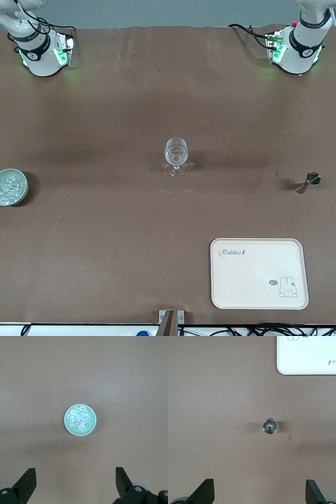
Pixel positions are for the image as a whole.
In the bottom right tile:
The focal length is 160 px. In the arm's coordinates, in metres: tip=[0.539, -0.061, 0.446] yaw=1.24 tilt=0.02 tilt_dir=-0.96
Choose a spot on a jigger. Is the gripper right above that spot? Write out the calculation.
Jigger: at (270, 426)
Going straight down, the gripper lands at: (268, 433)
Offset right in the picture ~ 0.009 m
Offset up in the picture ~ 0.037 m
Picture right, in the arm's axes = (cos(yaw), sin(yaw)) = (cos(1.24), sin(1.24)) = (0.325, 0.946)
Picture up, in the arm's axes = (-sin(yaw), cos(yaw)) = (-0.946, 0.325)
Move = offset right * picture right + offset up * picture up = 0.009 * (0.325, 0.946) + 0.037 * (-0.946, 0.325) = (-0.032, 0.021) m
Target = tip + move = (0.539, -0.061) + (-0.032, 0.021) = (0.507, -0.040) m
Distance to move = sqrt((-0.032)**2 + 0.021**2) = 0.038 m
Lined up (within 0.02 m)? 0.038 >= 0.02, so no
